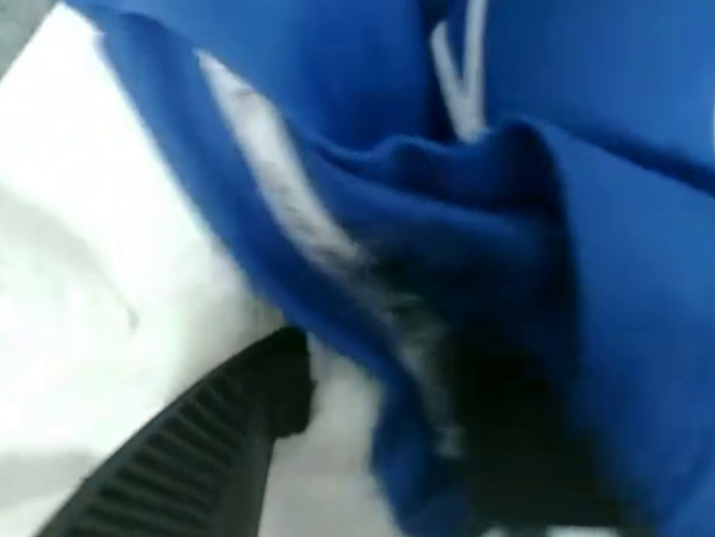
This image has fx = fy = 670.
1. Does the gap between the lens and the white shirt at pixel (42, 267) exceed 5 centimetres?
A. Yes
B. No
A
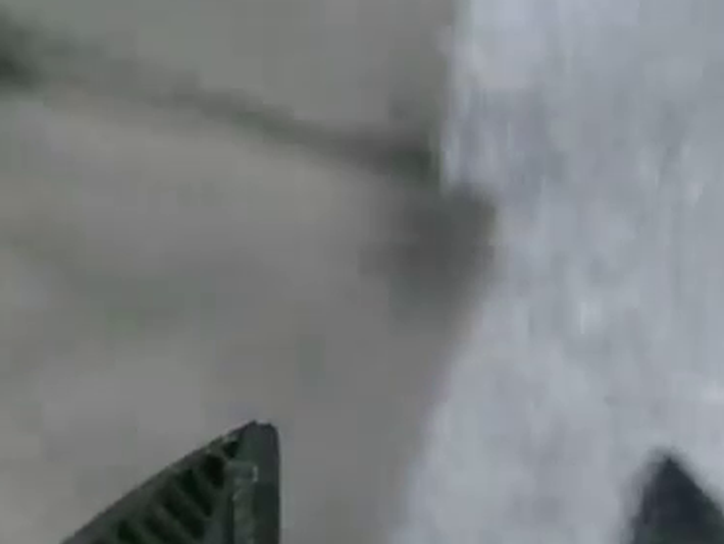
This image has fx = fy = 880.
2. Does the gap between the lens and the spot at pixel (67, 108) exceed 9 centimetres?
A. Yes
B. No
A
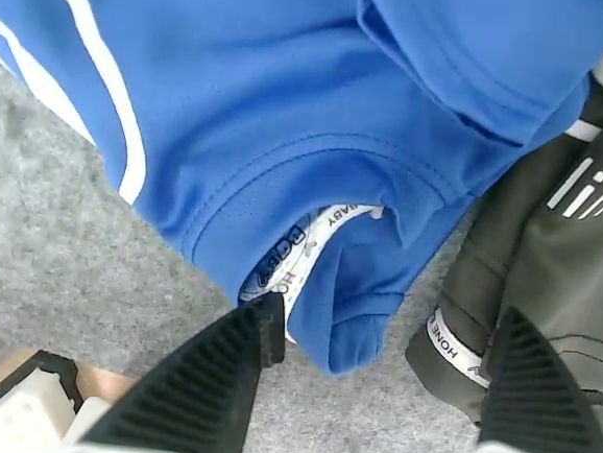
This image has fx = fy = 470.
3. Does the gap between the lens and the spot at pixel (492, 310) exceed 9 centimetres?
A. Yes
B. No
A
